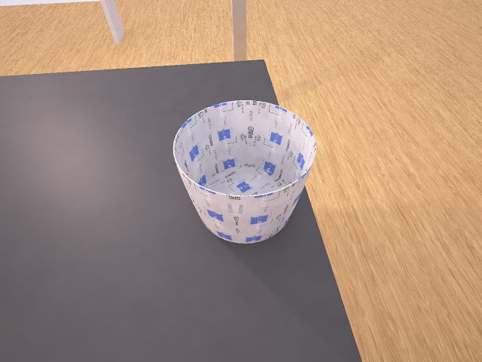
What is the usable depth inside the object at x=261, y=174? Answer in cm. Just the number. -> 17.9
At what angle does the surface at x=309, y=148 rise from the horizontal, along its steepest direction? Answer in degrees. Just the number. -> 86
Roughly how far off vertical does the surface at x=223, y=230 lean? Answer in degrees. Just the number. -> 8
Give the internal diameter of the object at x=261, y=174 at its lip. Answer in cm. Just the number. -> 25.4
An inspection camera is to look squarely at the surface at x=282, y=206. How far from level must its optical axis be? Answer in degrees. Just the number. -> 6
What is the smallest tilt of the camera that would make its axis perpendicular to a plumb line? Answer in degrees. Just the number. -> 49
